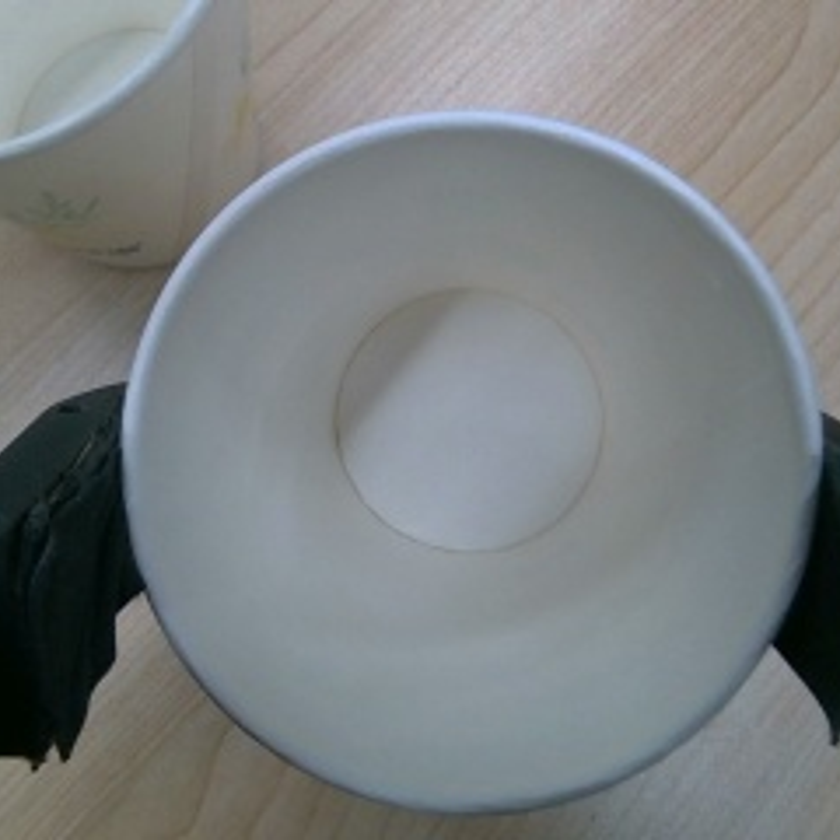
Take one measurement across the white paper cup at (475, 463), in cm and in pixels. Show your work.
Physical size ≈ 7.2 cm
Edges: (124, 463), (817, 463)
Size in pixels = 817 - 124 = 693 px
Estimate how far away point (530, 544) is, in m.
0.12
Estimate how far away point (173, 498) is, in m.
0.09
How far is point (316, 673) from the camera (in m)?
0.09
